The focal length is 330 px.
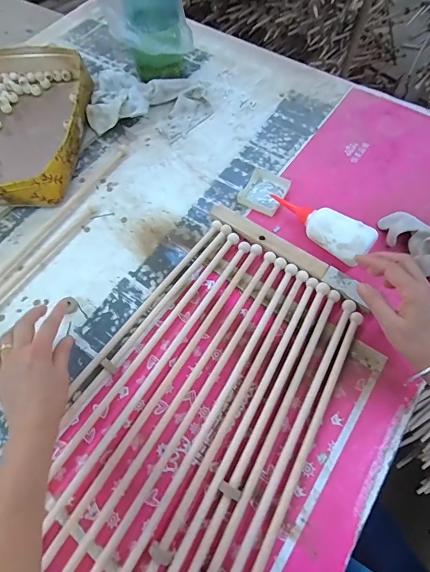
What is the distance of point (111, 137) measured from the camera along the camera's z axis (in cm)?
67.1

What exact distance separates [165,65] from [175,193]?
334mm

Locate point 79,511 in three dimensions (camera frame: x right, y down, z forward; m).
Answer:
(-0.159, 0.265, 0.392)

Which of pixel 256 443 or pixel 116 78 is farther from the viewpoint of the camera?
pixel 116 78

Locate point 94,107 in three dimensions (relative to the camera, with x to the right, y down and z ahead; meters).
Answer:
(-0.229, -0.341, 0.638)

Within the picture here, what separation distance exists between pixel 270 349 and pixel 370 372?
0.137 metres

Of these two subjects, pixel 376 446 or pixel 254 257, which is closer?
pixel 376 446

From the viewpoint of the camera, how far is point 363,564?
0.393 metres

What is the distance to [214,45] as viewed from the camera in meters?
0.790

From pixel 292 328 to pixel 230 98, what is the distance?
0.522m

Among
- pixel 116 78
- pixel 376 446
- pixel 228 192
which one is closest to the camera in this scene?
pixel 376 446

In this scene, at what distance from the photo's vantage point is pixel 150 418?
1.434 ft

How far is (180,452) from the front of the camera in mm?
419

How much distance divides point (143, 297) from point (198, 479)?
0.850 feet

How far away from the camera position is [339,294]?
0.488m

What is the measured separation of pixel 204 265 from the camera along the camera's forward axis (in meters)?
0.534

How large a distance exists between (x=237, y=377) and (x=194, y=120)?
52.1 centimetres

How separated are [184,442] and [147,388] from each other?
0.283 feet

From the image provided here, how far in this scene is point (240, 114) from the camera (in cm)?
69.5

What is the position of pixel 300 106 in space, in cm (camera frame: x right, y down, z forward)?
(17.6, -37.2, 69.2)

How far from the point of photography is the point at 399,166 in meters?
0.621

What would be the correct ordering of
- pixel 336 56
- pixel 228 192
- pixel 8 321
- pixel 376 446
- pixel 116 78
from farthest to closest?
pixel 336 56
pixel 116 78
pixel 228 192
pixel 8 321
pixel 376 446

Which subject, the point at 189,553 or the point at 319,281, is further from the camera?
the point at 319,281
